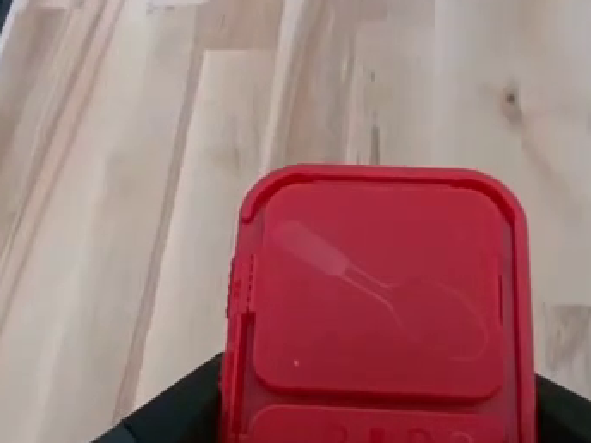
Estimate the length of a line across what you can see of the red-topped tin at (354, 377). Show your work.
True span ~ 4.7 cm
Opposite edges: (224, 377), (533, 377)
Apparent span = 533 - 224 = 309 px
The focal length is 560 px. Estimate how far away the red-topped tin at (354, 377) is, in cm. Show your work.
Depth = focal length * true span / apparent span = 560 * 4.7 / 309 = 8.5 cm
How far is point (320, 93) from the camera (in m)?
0.303
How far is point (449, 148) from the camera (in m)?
0.280
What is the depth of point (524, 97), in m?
0.285
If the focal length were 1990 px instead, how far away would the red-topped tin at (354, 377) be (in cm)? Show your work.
Depth = focal length * true span / apparent span = 1990 * 4.7 / 309 = 30.3 cm
